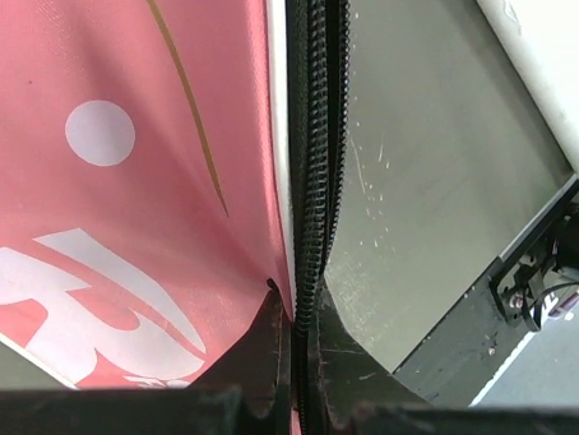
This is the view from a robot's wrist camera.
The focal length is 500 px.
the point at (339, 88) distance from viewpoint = 90 millimeters
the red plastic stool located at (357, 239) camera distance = Red plastic stool not found
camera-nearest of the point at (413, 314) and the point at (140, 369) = The point at (140, 369)
